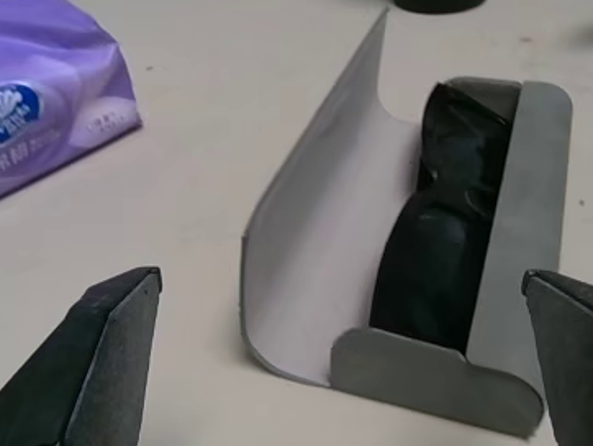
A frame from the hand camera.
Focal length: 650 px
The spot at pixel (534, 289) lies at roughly 12 centimeters from the camera.
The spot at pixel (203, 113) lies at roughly 32 centimeters from the camera.
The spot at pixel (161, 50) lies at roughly 38 centimeters from the camera.
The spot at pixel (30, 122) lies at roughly 26 centimeters from the camera.
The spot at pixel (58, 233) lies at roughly 25 centimeters from the camera.
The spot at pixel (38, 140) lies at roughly 26 centimeters from the camera.
